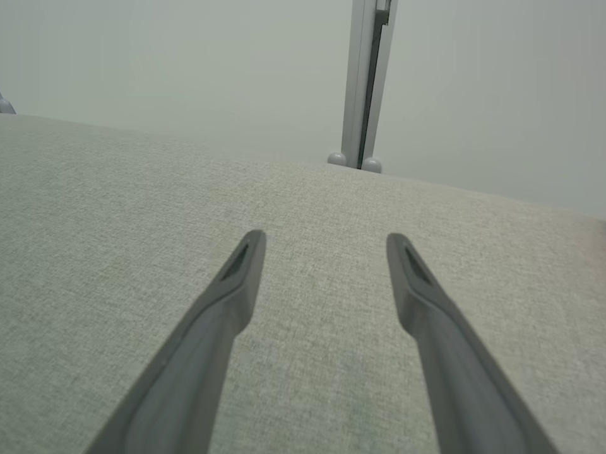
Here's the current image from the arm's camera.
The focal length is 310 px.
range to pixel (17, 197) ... 25 centimeters.
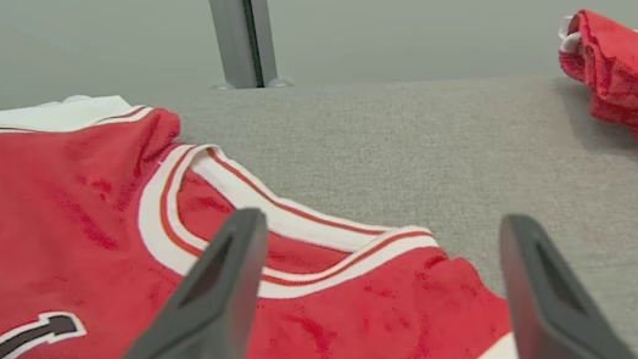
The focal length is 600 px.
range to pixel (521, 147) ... 32 centimeters.
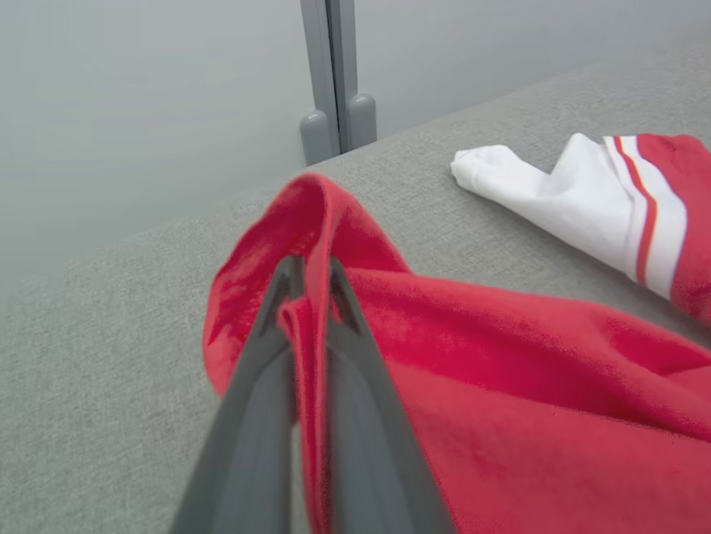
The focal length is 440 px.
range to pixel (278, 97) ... 51 centimeters.
